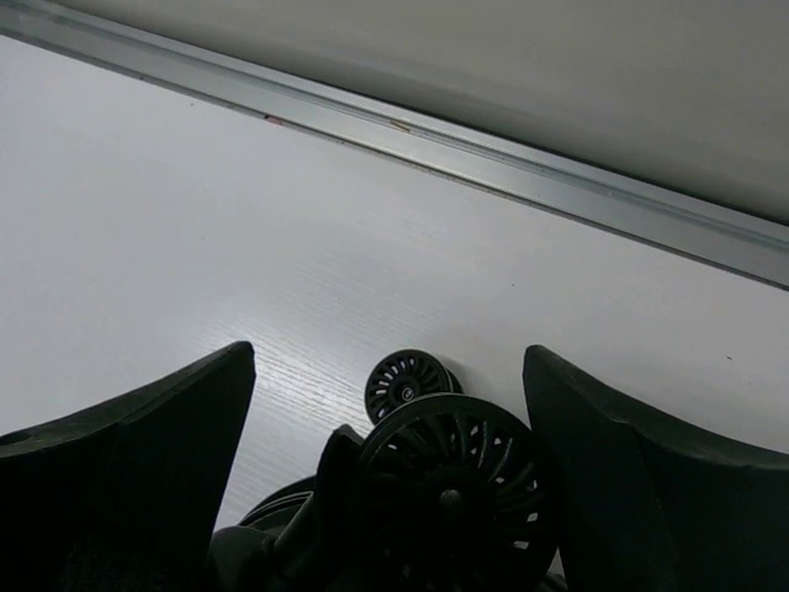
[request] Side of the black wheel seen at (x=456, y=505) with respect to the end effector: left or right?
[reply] right
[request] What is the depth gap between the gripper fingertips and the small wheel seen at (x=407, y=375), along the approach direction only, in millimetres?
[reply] 65 millimetres
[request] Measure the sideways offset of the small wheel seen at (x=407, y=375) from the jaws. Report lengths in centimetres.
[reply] 1.2 centimetres right
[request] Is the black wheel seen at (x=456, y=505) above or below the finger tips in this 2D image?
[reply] below
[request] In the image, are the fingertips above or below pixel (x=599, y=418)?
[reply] above
